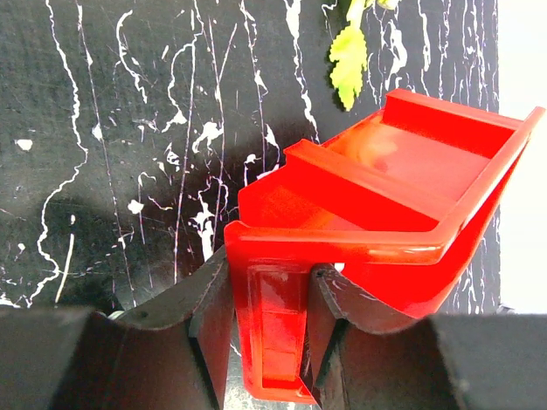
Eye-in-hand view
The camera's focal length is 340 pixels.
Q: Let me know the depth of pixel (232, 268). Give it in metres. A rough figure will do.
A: It's roughly 0.12 m from the lens.
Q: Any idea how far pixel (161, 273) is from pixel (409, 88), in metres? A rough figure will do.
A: The distance is about 0.27 m.
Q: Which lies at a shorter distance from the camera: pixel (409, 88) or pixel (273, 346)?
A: Pixel (273, 346), by the look of it.
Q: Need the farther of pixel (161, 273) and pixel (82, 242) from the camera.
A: Pixel (161, 273) is farther.
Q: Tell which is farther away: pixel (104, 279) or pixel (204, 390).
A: Farther: pixel (104, 279)
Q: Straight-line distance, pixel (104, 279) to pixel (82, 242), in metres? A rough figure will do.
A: I'd say 0.02 m.
